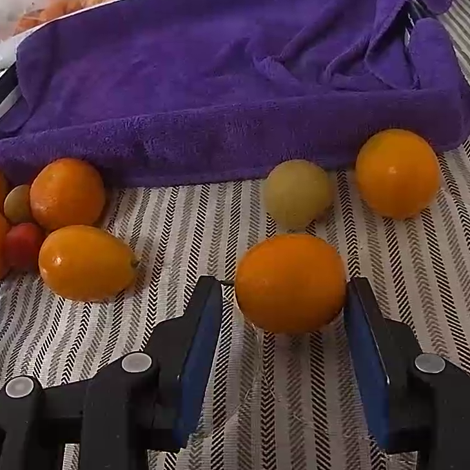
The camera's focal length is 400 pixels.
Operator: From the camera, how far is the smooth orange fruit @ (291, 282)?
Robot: Around 10.4 cm
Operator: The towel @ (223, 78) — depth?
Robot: Around 23.8 cm
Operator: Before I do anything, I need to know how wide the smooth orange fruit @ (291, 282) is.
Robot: Around 3.1 cm
